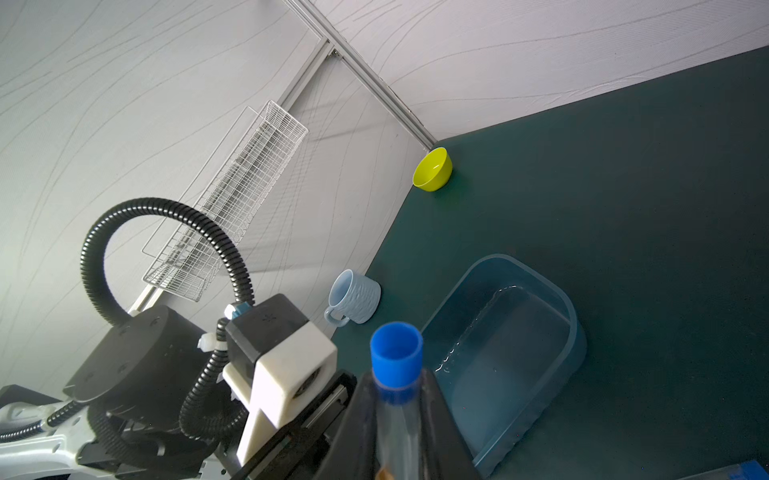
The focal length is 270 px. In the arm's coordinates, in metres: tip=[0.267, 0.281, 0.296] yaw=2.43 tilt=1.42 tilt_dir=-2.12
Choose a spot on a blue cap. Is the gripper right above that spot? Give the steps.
Blue cap: pixel (396, 353)
Going straight down, the gripper lands: below the picture
Gap right in the picture ~ 0.016 m
Gap up in the picture ~ 0.000 m
Picture right, in the arm's axes = (cos(yaw), sin(yaw)) = (cos(2.43), sin(2.43)) = (-0.757, 0.653)
Picture up, in the arm's axes = (-sin(yaw), cos(yaw)) = (-0.653, -0.757)
Move = gap right * picture right + gap up * picture up = 0.016 * (-0.757, 0.653) + 0.000 * (-0.653, -0.757) = (-0.012, 0.010) m
New position = tip + move = (0.267, 0.281) + (-0.012, 0.010) = (0.255, 0.291) m
Distance to move = sqrt((-0.012)**2 + 0.010**2) = 0.016 m
Lined up (within 0.02 m)? 0.016 < 0.02, so yes
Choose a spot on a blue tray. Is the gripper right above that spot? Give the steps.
Blue tray: pixel (576, 332)
Going straight down, the gripper lands: below the picture
Gap right in the picture ~ 0.030 m
Gap up in the picture ~ 0.104 m
Picture right, in the arm's axes = (cos(yaw), sin(yaw)) = (cos(2.43), sin(2.43)) = (-0.757, 0.653)
Picture up, in the arm's axes = (-sin(yaw), cos(yaw)) = (-0.653, -0.757)
Move = gap right * picture right + gap up * picture up = 0.030 * (-0.757, 0.653) + 0.104 * (-0.653, -0.757) = (-0.091, -0.059) m
New position = tip + move = (0.267, 0.281) + (-0.091, -0.059) = (0.176, 0.222) m
Distance to move = sqrt((-0.091)**2 + (-0.059)**2) = 0.108 m
Lined up (within 0.02 m)? 0.108 >= 0.02, so no
